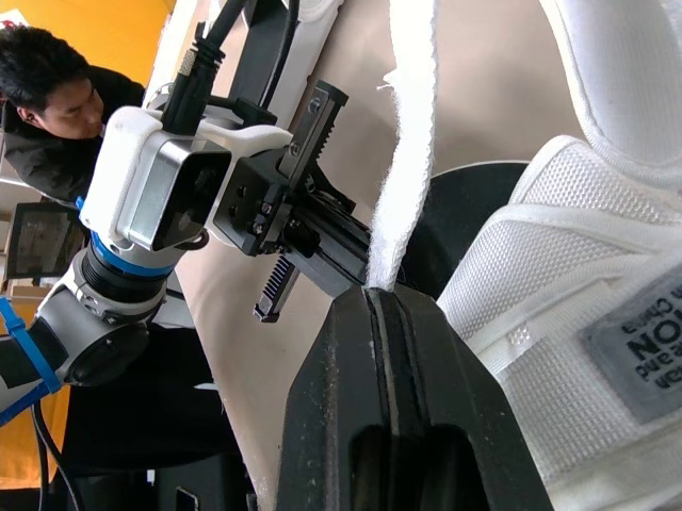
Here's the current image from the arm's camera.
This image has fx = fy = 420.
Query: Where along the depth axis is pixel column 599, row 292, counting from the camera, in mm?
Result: 102 millimetres
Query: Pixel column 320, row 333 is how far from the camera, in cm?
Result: 7.4 centimetres
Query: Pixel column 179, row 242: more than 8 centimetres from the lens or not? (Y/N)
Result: Y
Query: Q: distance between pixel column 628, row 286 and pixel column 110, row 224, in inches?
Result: 6.4 inches
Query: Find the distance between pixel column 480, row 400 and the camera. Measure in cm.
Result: 6.1 centimetres
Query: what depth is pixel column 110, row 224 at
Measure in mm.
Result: 151 millimetres
